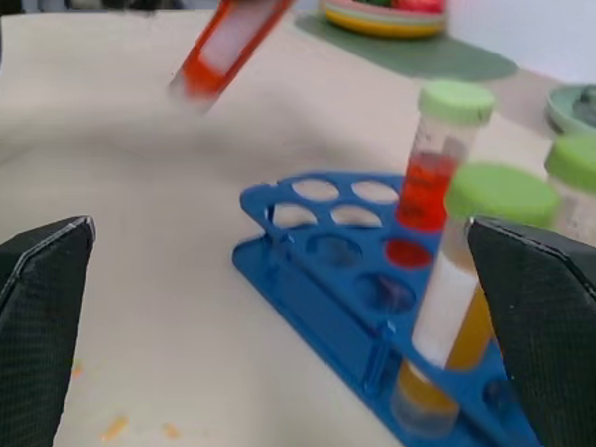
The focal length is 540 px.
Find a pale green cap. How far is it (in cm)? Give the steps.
Location: (454, 102)
Edge pixels: (420, 97), (492, 108)
Apparent size = √((492 − 420)² + (108 − 97)²) = 73 px
Real size ≈ 3.3 cm
Depth = focal length × real size / apparent size = 540 × 3.3 / 73 = 24.4 cm
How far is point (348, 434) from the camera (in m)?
0.232
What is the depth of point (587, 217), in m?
0.212
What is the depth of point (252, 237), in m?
0.344
